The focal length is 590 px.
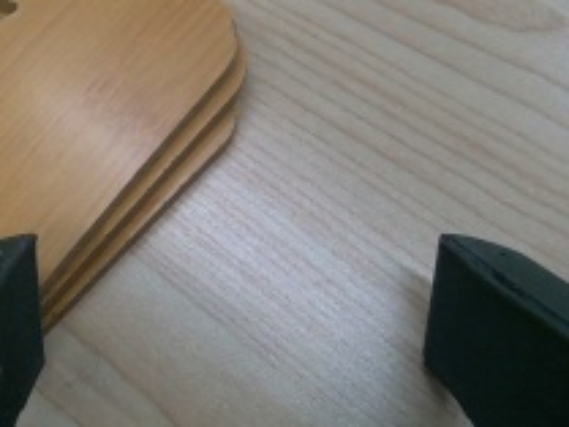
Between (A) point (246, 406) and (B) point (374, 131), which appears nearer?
(A) point (246, 406)

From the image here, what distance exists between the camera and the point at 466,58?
13.2 centimetres

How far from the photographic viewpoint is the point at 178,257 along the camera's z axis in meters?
0.113

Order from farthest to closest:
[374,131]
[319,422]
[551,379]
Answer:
[374,131]
[319,422]
[551,379]

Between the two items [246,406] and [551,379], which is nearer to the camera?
[551,379]

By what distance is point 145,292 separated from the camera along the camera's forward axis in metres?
0.110

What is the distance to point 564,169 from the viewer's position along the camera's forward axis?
0.405 feet

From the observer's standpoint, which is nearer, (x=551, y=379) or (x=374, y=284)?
(x=551, y=379)

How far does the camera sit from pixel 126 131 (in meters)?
0.114

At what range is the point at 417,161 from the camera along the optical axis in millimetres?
123

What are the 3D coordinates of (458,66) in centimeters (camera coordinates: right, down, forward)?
(3.5, -3.0, 13.1)

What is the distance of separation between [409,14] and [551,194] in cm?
4.8

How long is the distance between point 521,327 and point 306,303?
43 mm

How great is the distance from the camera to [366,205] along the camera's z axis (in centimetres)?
11.9

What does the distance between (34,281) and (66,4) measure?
71mm

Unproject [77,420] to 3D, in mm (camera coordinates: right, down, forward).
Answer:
(-37, 37, 101)

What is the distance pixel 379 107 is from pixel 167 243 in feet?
0.170

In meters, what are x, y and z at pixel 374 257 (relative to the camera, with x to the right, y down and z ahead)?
(0.016, 0.008, 0.115)

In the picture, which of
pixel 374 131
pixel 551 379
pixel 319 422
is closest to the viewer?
pixel 551 379

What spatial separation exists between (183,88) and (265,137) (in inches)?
0.77

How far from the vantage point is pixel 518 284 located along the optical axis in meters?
0.079

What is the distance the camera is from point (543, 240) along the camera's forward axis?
0.386ft

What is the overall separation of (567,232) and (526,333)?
0.051m
